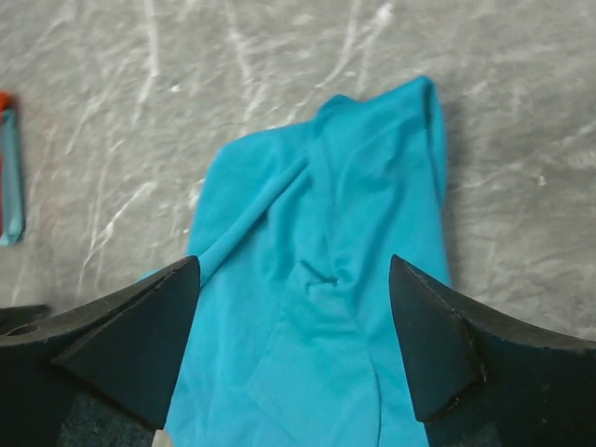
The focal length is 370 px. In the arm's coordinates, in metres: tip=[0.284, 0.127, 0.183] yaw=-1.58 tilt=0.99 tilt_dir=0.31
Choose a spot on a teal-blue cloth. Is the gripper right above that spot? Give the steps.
Teal-blue cloth: at (309, 205)
Going straight down, the gripper lands at: (382, 253)
Gap right in the image ≈ -0.063 m
Gap up in the image ≈ 0.039 m
Image right, in the arm's axes = (cos(yaw), sin(yaw)) = (cos(-1.58), sin(-1.58)) = (-0.009, -1.000)
Image up, in the arm's axes = (-sin(yaw), cos(yaw)) = (1.000, -0.009)
Move = gap right * image right + gap up * image up = -0.063 * (-0.009, -1.000) + 0.039 * (1.000, -0.009) = (0.040, 0.063) m
New position = tip + move = (0.284, 0.127) + (0.040, 0.063) = (0.324, 0.190) m
Length of the move = sqrt(0.040^2 + 0.063^2) = 0.075 m
Lined up (within 0.02 m)? 0.075 >= 0.02, so no
